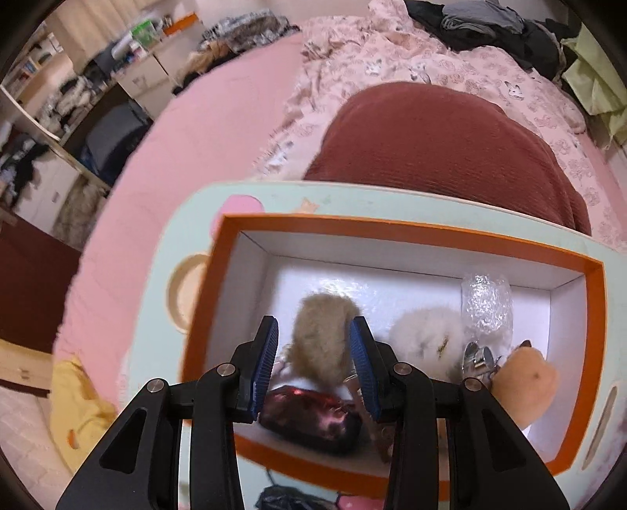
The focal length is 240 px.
Query: Which is at less depth: the spot at pixel 346,180 or the spot at pixel 296,163?
Result: spot at pixel 346,180
Query: Which of the spot at pixel 150,251 and the spot at pixel 370,252 is the camera farther from?
Result: spot at pixel 150,251
Query: Judge whether the spot at pixel 199,395 lies more than 15 cm away from the camera. Yes or no?
Result: No
